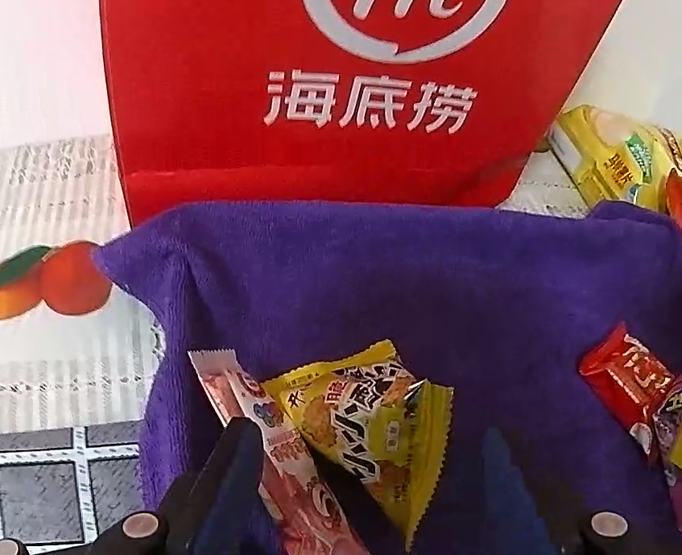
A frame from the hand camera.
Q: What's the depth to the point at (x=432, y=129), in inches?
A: About 9.0 in.
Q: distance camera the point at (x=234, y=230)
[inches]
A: About 8.9 in.
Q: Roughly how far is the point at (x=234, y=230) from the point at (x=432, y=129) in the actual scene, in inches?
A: About 4.1 in.
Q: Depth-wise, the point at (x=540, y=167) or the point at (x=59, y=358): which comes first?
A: The point at (x=59, y=358).
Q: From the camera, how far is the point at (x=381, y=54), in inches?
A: About 7.4 in.
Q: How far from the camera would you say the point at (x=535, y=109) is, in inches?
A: About 9.1 in.
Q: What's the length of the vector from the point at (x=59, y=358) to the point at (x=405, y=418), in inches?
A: About 6.3 in.
